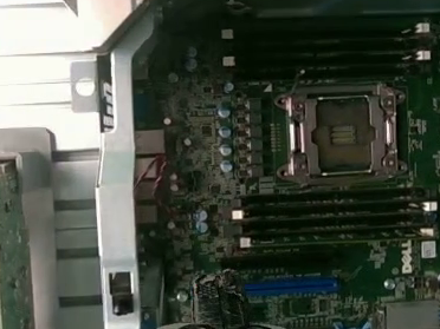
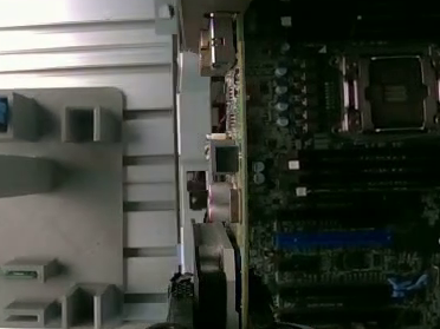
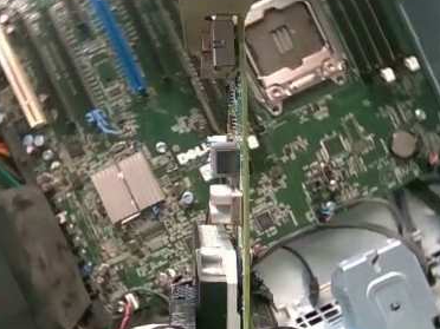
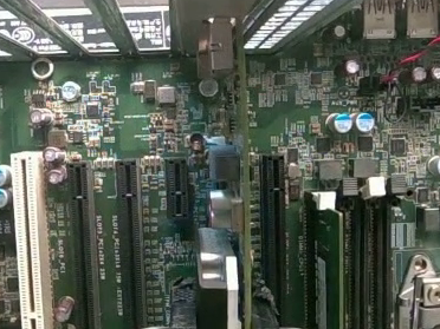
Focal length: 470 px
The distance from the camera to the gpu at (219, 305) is 127 millimetres.
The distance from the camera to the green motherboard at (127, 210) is 198 millimetres.
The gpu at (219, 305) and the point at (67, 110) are 113 millimetres apart.
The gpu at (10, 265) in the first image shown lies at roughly 307 millimetres from the camera.
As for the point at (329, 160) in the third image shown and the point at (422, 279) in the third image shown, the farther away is the point at (329, 160) in the third image shown.
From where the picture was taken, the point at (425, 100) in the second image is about 380 millimetres away.
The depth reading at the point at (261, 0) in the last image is 114 millimetres.
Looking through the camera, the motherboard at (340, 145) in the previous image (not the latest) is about 370 millimetres away.
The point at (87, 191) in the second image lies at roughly 398 millimetres from the camera.
